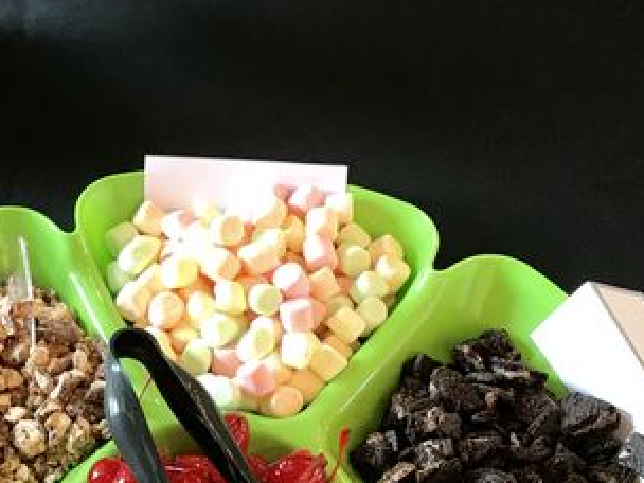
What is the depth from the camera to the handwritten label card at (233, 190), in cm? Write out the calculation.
Edges: (143, 185), (348, 191)
Real size across the view ≈ 12.5 cm
Size in pixels = √((348 - 143)² + (191 - 185)²) = 205 px
Focal length ≈ 1630 px
Distance = focal length × real size / size in pixels = 1630 × 12.5 / 205 = 99.4 cm
